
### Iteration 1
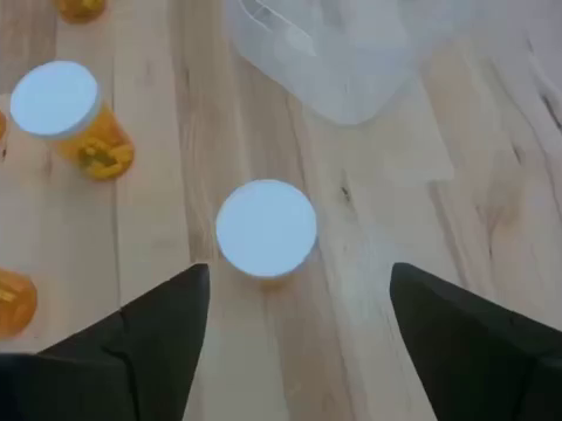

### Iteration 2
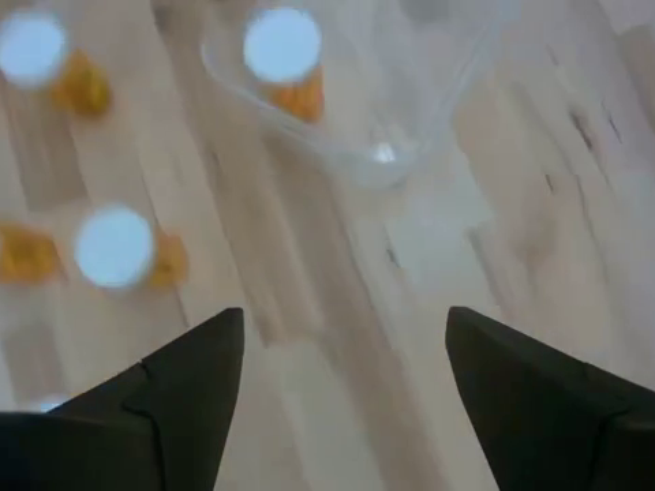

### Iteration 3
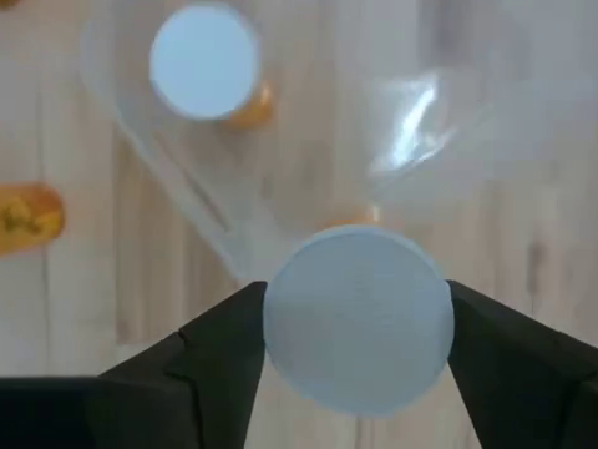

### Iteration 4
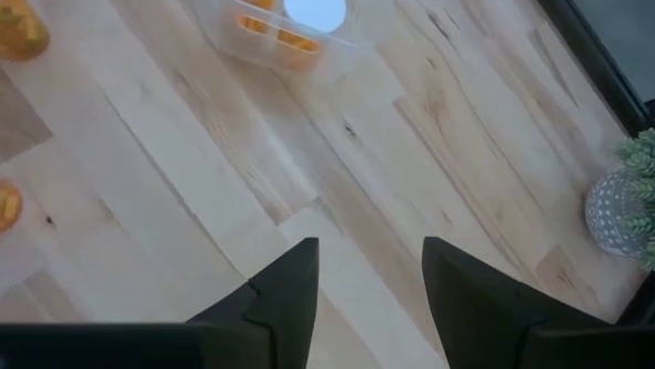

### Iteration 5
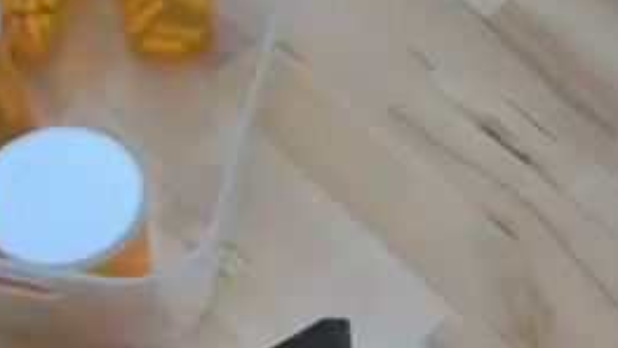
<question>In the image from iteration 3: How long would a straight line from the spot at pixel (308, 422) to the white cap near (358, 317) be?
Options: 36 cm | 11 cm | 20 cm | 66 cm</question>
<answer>20 cm</answer>
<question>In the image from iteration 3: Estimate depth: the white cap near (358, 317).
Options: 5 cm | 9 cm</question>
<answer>9 cm</answer>
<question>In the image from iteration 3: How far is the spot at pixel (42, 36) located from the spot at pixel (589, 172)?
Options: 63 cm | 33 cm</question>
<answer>33 cm</answer>
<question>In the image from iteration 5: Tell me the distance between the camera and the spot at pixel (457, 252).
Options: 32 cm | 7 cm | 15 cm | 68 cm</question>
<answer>32 cm</answer>
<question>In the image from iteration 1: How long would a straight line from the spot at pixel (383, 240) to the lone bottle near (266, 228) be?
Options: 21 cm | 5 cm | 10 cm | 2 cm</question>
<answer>10 cm</answer>
